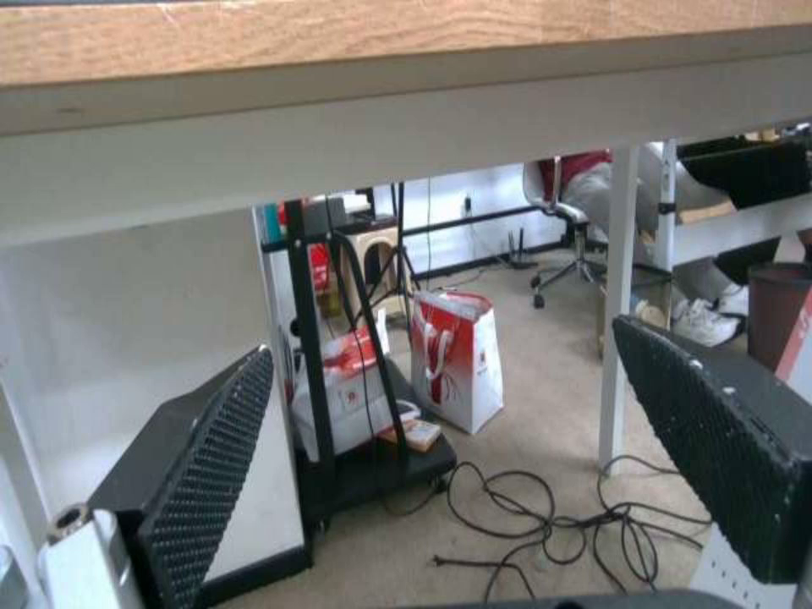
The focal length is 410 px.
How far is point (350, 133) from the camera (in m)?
0.276
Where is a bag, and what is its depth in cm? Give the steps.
Location: (455, 348)
Endpoints: (411, 363), (499, 361)
Apparent size = √((499 − 411)² + (363 − 361)²) = 88 px
Actual size ≈ 30.5 cm
Distance = focal length × actual size ÷ apparent size = 410 × 30.5 ÷ 88 = 142.1 cm
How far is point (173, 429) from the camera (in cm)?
8.2
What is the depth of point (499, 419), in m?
1.381
